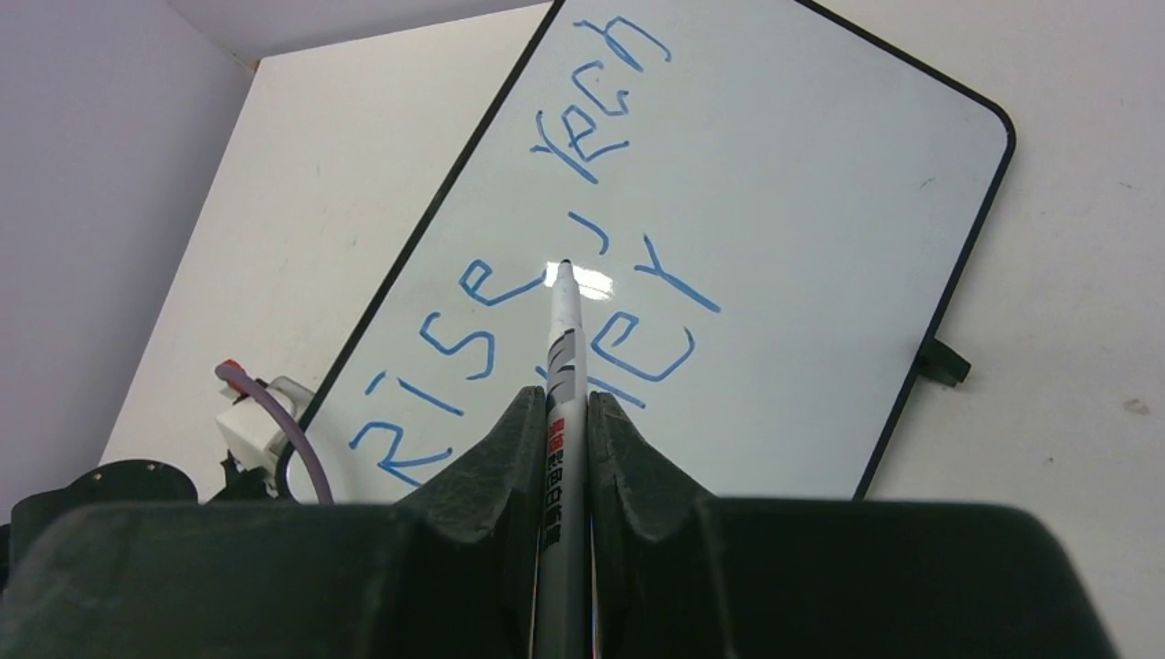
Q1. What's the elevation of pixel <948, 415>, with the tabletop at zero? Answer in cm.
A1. Its height is 0.0cm.

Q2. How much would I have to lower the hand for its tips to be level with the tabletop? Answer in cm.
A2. The drop is 28.2cm.

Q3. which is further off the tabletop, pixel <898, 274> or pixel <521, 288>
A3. It's pixel <521, 288>.

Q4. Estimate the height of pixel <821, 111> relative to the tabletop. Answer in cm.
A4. Its height is 8.3cm.

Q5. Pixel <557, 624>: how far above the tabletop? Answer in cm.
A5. Its height is 32.5cm.

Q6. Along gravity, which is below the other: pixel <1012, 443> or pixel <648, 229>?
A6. Pixel <1012, 443> is lower.

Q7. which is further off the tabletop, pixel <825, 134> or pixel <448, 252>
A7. It's pixel <448, 252>.

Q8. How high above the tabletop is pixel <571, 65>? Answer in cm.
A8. Its height is 16.1cm.

